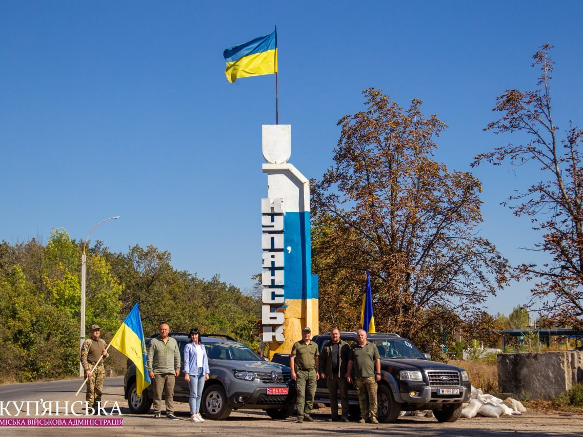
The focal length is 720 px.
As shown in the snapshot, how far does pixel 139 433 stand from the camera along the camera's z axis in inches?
447

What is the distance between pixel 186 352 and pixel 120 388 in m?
14.1

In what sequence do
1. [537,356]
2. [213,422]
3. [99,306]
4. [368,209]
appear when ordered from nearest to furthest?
1. [213,422]
2. [537,356]
3. [368,209]
4. [99,306]

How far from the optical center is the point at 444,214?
77.6 feet

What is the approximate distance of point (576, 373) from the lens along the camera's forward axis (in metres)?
16.2

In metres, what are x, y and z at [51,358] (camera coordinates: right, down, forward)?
(-14.12, 8.25, 42.10)

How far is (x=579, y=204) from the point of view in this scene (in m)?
17.9

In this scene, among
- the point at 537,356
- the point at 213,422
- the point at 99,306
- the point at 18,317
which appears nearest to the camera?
the point at 213,422

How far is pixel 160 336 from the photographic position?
1409cm

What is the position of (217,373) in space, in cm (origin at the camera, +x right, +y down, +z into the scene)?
(-143, 297, 1377)

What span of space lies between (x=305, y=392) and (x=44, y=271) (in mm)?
49078

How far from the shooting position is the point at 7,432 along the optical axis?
1125 cm

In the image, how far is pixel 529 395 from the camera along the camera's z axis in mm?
16486

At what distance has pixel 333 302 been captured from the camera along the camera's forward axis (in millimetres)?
24337

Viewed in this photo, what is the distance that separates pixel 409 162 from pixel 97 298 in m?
40.8

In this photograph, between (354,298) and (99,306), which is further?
(99,306)

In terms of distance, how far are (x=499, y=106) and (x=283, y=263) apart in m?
7.50

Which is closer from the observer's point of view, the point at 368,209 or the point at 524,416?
the point at 524,416

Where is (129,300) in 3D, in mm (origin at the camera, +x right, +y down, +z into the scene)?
(-15825, 8089, 70280)

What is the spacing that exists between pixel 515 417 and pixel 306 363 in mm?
4335

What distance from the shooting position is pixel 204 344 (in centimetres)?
1489

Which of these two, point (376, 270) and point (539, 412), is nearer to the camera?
point (539, 412)

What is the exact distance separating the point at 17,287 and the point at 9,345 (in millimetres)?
12105
